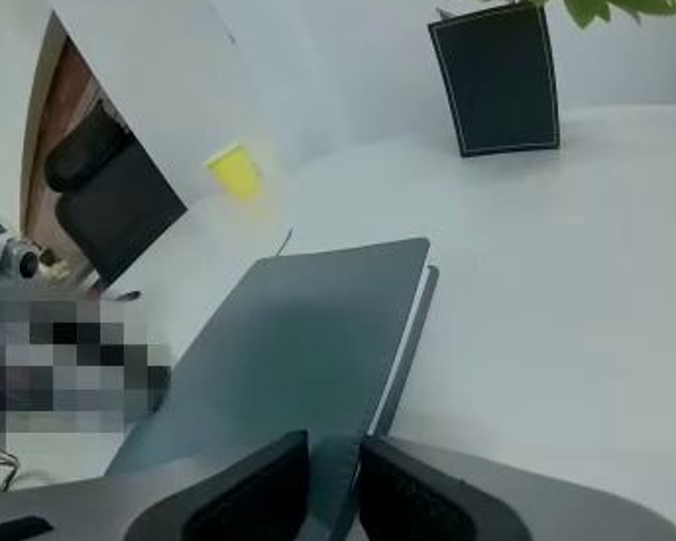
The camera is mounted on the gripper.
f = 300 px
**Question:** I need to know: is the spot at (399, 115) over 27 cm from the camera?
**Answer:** yes

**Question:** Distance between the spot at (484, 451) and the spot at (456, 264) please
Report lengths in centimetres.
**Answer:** I get 10.3 cm.

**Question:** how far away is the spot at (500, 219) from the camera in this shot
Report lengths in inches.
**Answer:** The depth is 7.0 in.

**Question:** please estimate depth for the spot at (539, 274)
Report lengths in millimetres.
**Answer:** Roughly 135 mm from the viewpoint.

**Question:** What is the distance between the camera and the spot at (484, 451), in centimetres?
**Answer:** Estimated at 9.0 cm.

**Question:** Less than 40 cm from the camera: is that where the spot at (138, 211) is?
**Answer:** no

